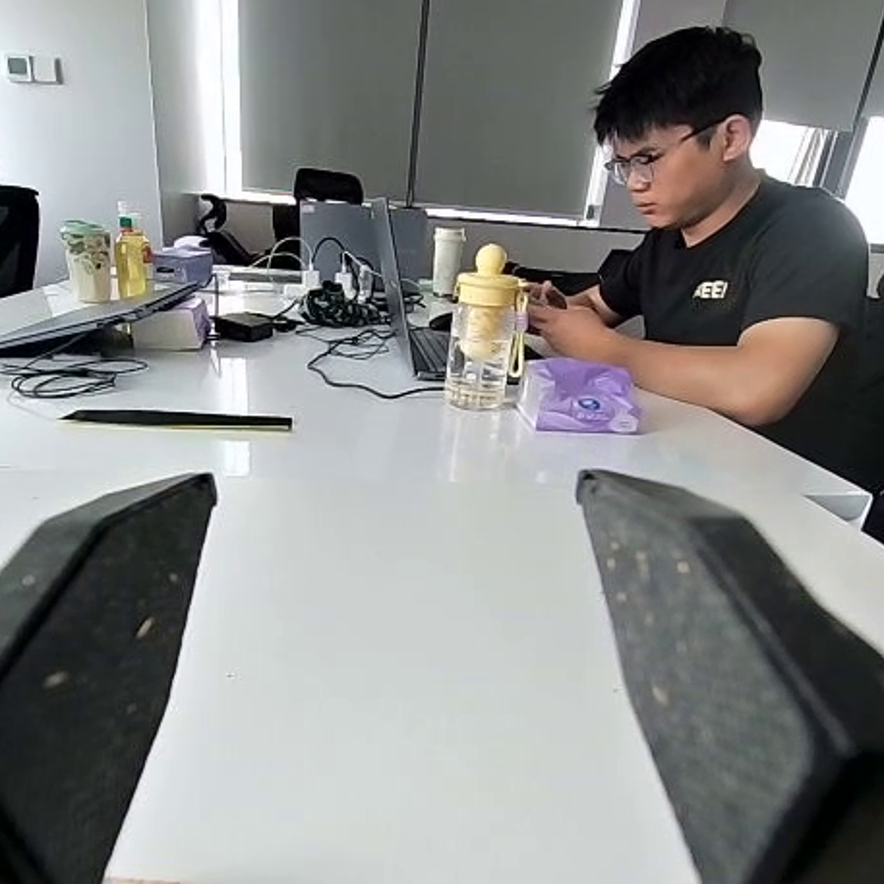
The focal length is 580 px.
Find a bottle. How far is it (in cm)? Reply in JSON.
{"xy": [490, 318], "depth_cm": 67.7}
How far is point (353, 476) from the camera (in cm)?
50.6
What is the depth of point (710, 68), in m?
0.779
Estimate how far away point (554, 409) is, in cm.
65.4
